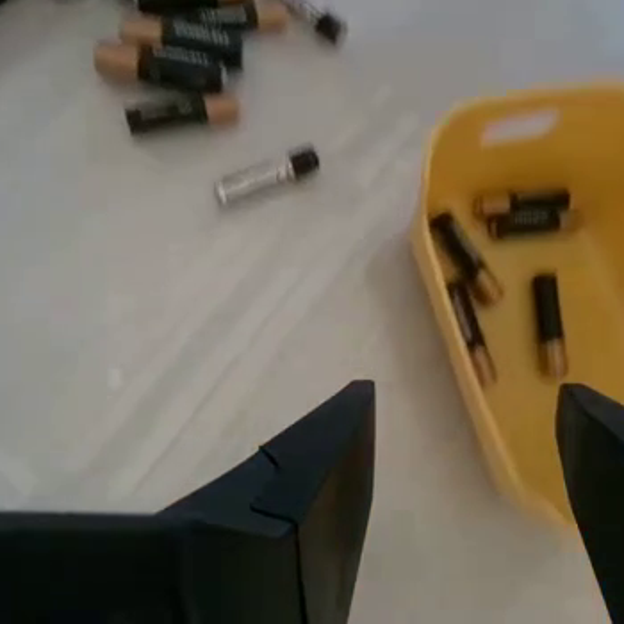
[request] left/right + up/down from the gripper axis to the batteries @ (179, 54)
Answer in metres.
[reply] 0.098 metres left, then 0.073 metres up
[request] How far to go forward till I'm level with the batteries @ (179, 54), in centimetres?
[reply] 15.4 centimetres
